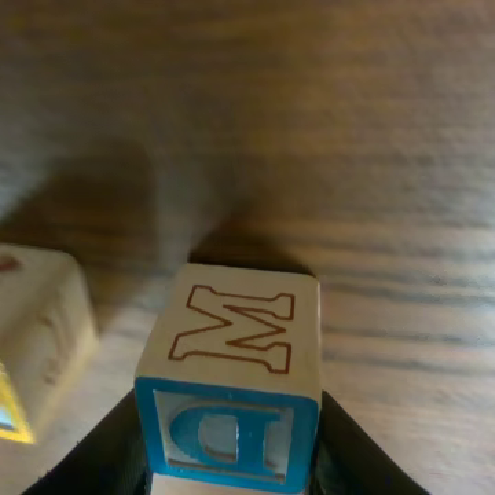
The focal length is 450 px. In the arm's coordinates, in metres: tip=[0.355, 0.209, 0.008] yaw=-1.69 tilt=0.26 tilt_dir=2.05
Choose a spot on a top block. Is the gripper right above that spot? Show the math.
Top block: at (228, 389)
Going straight down, the gripper lands at: (226, 409)
Gap right in the picture ≈ 0.003 m
Gap up in the picture ≈ 0.023 m
Picture right, in the arm's axes = (cos(yaw), sin(yaw)) = (cos(-1.69), sin(-1.69)) = (-0.119, -0.993)
Picture up, in the arm's axes = (-sin(yaw), cos(yaw)) = (0.993, -0.119)
Move = gap right × picture right + gap up × picture up = 0.003 × (-0.119, -0.993) + 0.023 × (0.993, -0.119) = (0.022, -0.006) m
Target = tip + move = (0.355, 0.209) + (0.022, -0.006) = (0.377, 0.203) m
Length of the move = √(0.022² + (-0.006)²) = 0.023 m
Lined up (within 0.02 m)? 0.023 ≥ 0.02, so no
